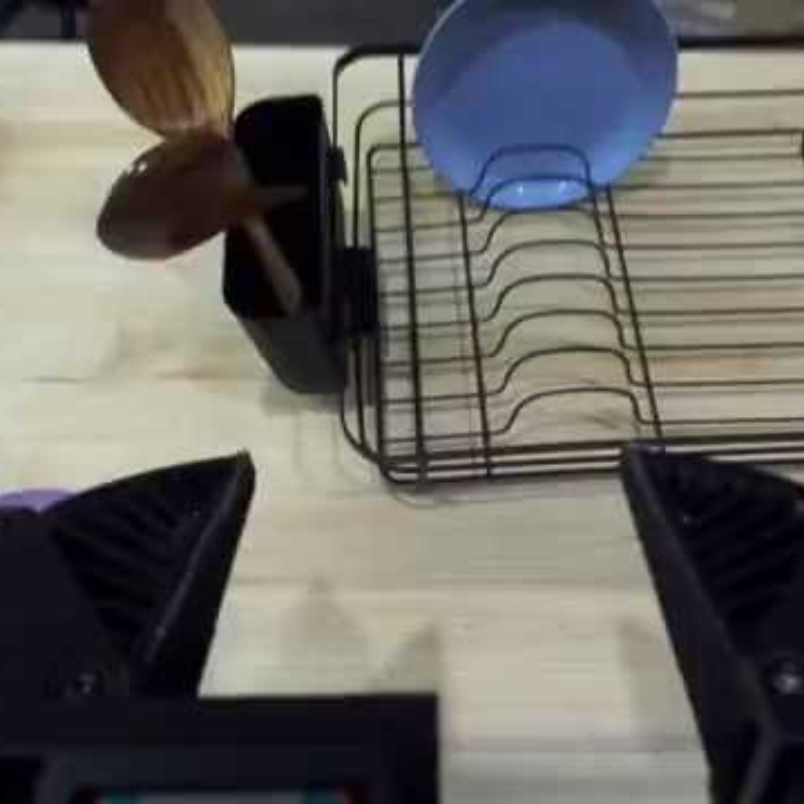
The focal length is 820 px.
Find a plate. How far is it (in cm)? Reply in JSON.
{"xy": [546, 74], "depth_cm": 54.3}
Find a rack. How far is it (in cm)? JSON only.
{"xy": [686, 313], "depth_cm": 55.9}
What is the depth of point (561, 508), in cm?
49.7
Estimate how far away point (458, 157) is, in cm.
56.9
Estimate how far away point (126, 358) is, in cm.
54.1
